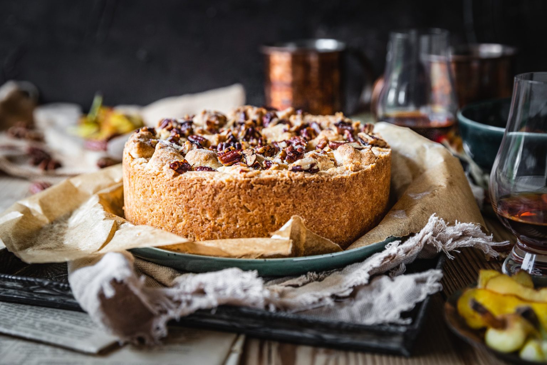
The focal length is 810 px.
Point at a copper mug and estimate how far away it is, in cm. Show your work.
Pixel: (310, 75)
Endpoints: (266, 74), (371, 77)
Size in the image = √((371 − 266)² + (77 − 74)²) = 105 px
True size ≈ 12.7 cm
Distance from the camera = focal length × true size ÷ size in the image = 810 × 12.7 ÷ 105 = 98.0 cm
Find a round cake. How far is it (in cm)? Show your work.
Pixel: (256, 174)
Endpoints: (125, 174), (390, 174)
Size in the image = 390 − 125 = 265 px
True size ≈ 20.2 cm
Distance from the camera = focal length × true size ÷ size in the image = 810 × 20.2 ÷ 265 = 61.7 cm
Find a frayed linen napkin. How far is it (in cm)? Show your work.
Pixel: (308, 293)
Endpoints: (78, 300), (495, 254)
Size in the image = √((495 − 78)² + (300 − 254)²) = 420 px
True size ≈ 28.0 cm
Distance from the camera = focal length × true size ÷ size in the image = 810 × 28.0 ÷ 420 = 54.0 cm
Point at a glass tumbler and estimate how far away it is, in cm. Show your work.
Pixel: (419, 83)
Endpoints: (415, 29), (424, 135)
Size in the image = √((424 − 415)² + (135 − 29)²) = 106 px
True size ≈ 11.0 cm
Distance from the camera = focal length × true size ÷ size in the image = 810 × 11.0 ÷ 106 = 84.1 cm
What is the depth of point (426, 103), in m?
0.832
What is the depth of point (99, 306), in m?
0.522
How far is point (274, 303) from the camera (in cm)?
53.6
